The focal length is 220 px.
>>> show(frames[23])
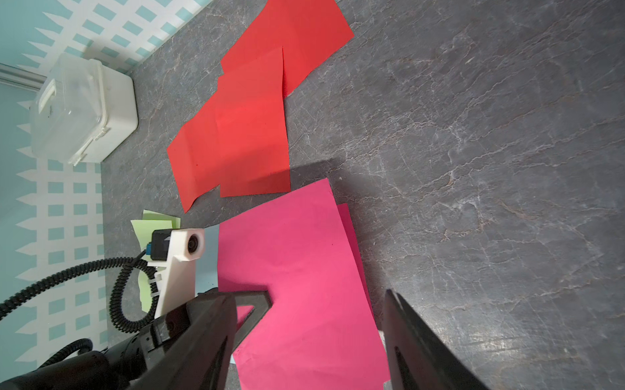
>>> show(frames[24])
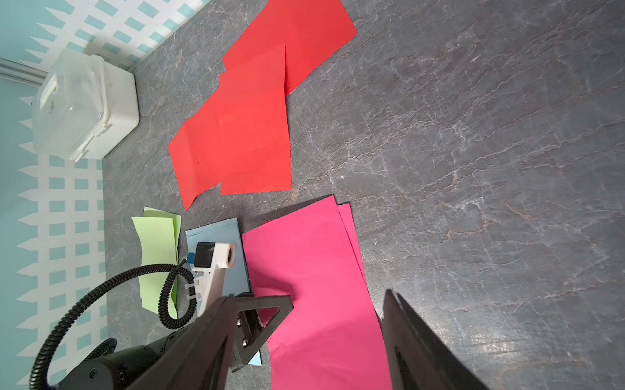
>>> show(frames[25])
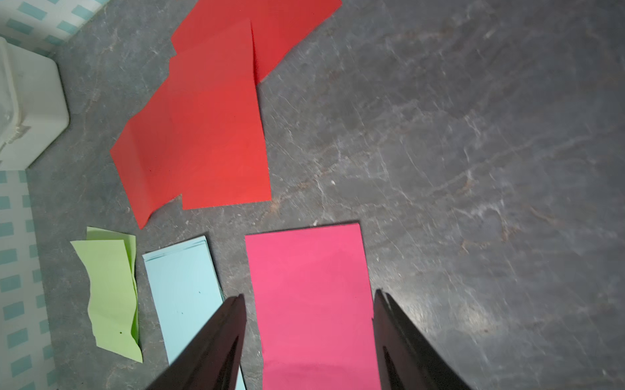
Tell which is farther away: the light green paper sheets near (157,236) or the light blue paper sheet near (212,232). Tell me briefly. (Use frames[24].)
The light green paper sheets is further.

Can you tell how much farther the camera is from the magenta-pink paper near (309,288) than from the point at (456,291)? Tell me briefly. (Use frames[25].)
The magenta-pink paper near (309,288) is 51 mm farther back.

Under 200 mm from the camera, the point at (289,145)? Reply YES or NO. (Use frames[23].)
NO

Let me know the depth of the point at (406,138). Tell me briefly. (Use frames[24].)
Roughly 255 mm.

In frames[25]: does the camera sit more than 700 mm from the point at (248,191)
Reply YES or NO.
NO

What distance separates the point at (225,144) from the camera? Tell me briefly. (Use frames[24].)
The depth is 391 mm.

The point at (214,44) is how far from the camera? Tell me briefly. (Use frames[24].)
Roughly 407 mm.

